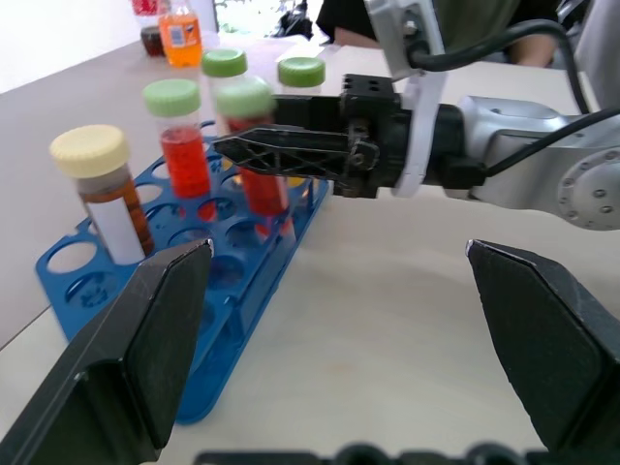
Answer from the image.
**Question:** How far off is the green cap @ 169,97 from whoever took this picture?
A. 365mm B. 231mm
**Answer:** B

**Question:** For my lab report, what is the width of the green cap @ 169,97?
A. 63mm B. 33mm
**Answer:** B

